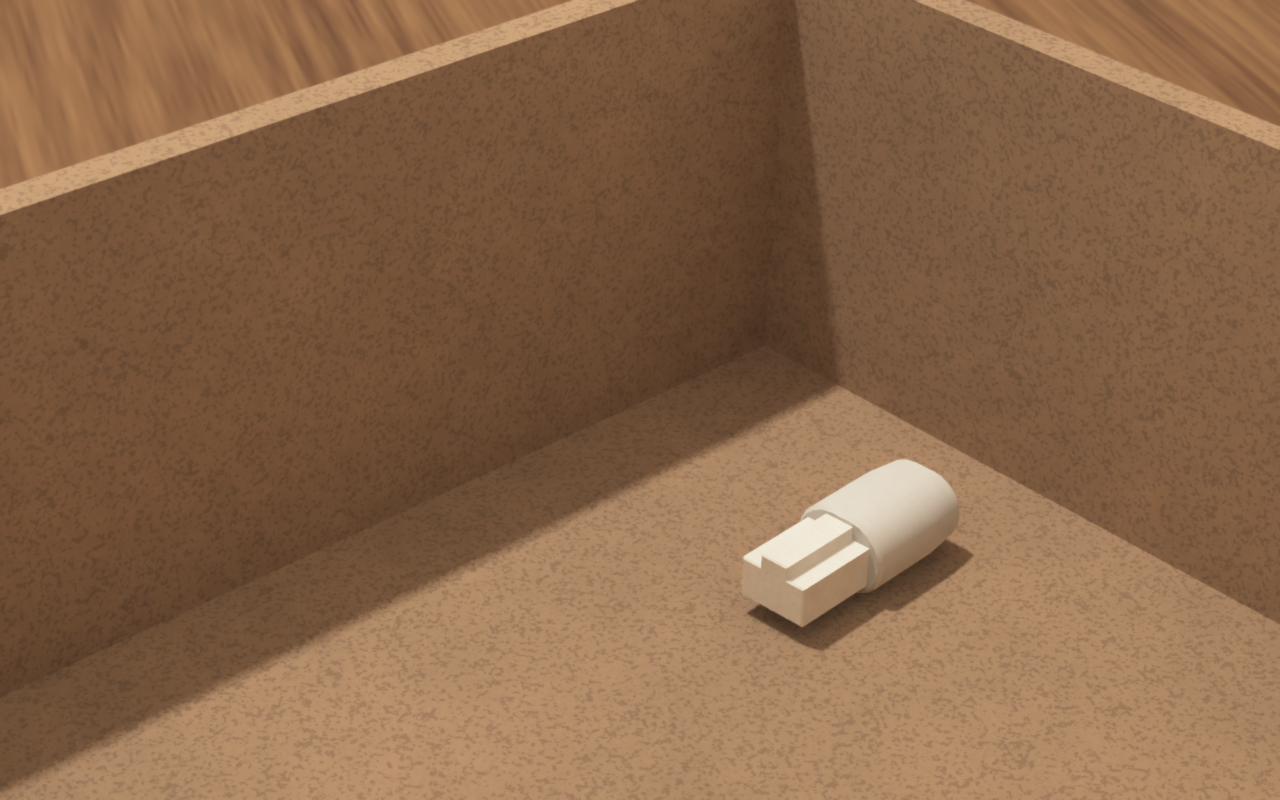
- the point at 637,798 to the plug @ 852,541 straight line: 57 mm
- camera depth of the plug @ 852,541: 388 mm
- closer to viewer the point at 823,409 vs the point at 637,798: The point at 637,798
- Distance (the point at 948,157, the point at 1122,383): 44 mm
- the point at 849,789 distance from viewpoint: 355 mm
